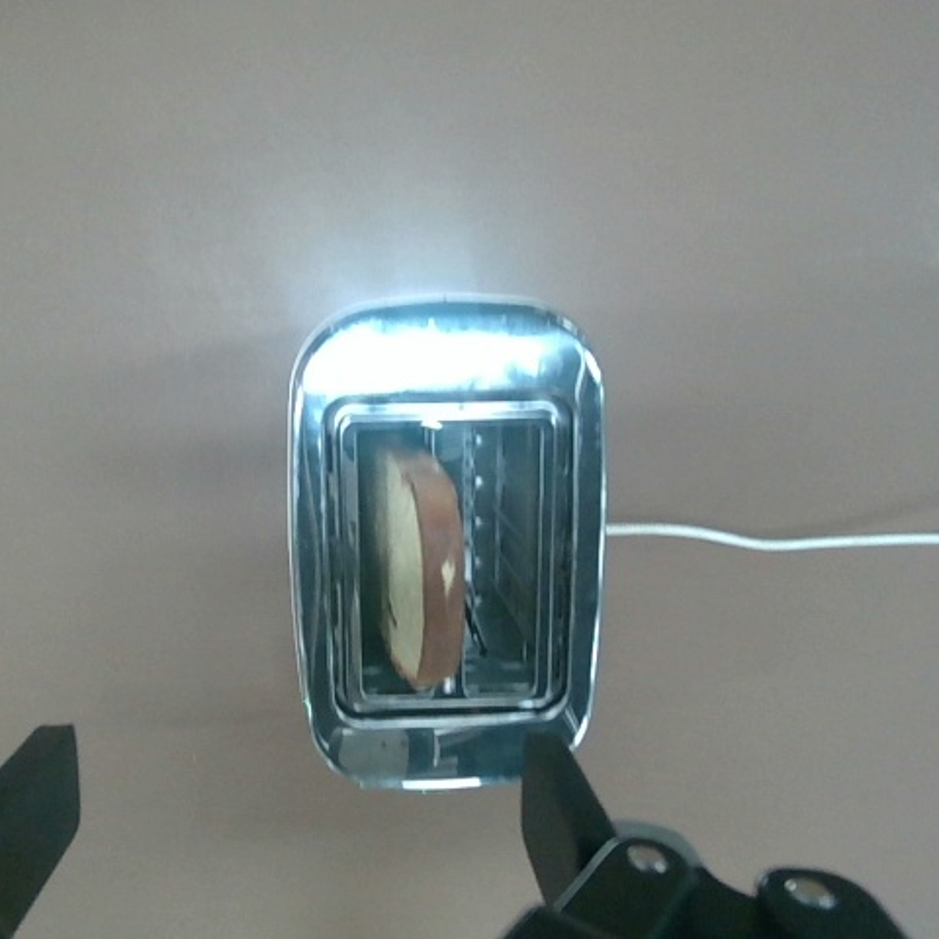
Question: image from the wrist: is it up or down to get on the bread
Answer: Shift up.

Question: Moving forward 39 cm along where it's aimed, does the hand stay short of the bread? Answer yes or no.
Answer: no

Question: need to line the fingers up with the bread, which way, left or right?
Answer: I'm going with right.

